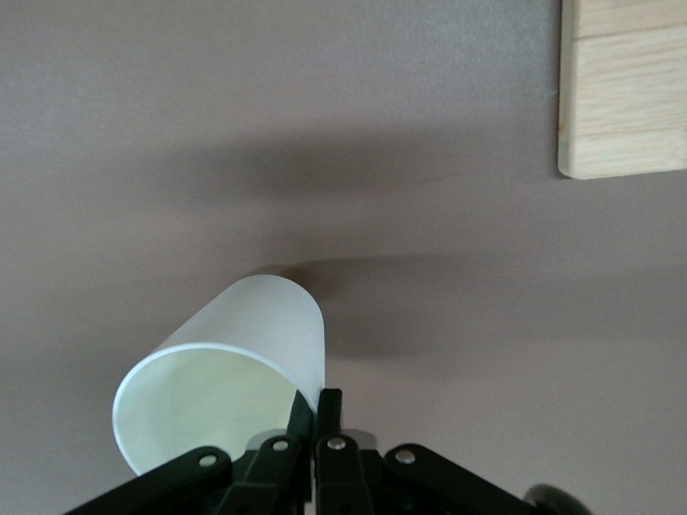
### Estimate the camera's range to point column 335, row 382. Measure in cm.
24.6 cm.

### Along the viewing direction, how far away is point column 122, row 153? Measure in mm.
It's roughly 212 mm from the lens.

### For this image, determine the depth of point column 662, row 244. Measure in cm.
That's 19.5 cm.

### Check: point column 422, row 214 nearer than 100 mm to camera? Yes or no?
no

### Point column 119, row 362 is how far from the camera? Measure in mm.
Roughly 260 mm.

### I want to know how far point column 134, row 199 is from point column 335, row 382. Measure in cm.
15.2 cm

